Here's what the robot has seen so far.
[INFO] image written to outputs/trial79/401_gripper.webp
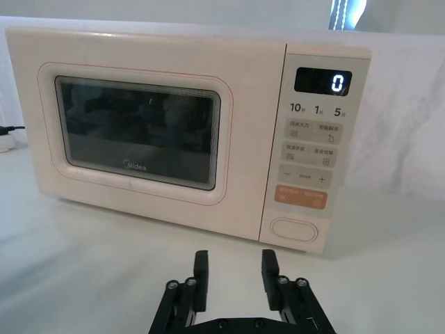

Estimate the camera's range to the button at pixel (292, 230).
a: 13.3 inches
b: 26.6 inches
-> a
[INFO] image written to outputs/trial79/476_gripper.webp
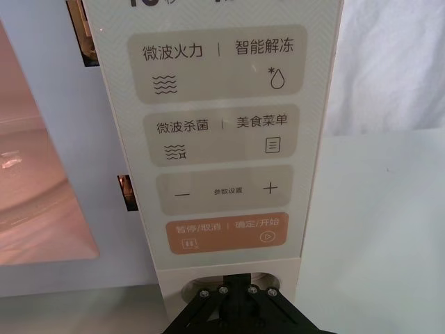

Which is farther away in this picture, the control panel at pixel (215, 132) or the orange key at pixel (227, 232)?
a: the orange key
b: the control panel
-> a
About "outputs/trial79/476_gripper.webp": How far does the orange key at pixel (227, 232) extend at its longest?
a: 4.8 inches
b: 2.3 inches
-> b
